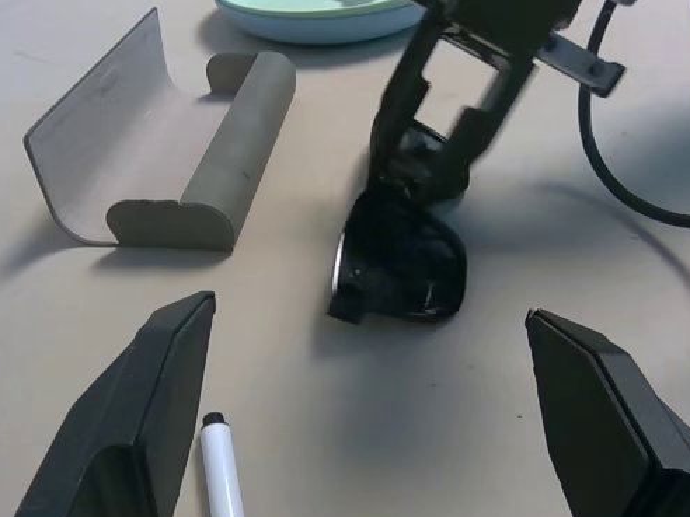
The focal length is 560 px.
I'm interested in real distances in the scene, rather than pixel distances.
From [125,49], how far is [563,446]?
297mm

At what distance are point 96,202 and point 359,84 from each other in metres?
0.187

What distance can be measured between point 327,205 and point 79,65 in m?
0.265

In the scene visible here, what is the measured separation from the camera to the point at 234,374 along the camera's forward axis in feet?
0.666

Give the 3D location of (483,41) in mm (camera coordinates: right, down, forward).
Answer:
(55, -86, 226)

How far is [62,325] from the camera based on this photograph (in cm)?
22.4

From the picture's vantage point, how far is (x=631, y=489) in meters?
0.081

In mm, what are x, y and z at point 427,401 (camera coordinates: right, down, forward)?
(29, 51, 193)

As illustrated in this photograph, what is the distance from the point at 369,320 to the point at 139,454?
0.150m

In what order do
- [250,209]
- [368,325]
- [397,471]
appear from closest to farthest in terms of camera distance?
[397,471] → [368,325] → [250,209]

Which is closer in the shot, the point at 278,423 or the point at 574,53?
the point at 278,423

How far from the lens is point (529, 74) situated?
232mm

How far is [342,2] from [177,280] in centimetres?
32.3

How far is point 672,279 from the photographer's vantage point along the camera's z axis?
0.235m

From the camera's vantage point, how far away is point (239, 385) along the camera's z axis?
199 mm

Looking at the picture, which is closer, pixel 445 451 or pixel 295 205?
pixel 445 451

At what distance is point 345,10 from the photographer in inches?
15.32

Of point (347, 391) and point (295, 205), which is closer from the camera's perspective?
point (347, 391)

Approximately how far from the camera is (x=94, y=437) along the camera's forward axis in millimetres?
76

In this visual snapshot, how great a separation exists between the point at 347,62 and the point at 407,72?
16.9 cm

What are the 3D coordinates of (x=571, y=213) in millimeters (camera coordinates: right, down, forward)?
(108, -21, 268)

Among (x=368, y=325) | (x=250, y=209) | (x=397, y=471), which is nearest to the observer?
(x=397, y=471)

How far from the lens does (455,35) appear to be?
0.229 meters
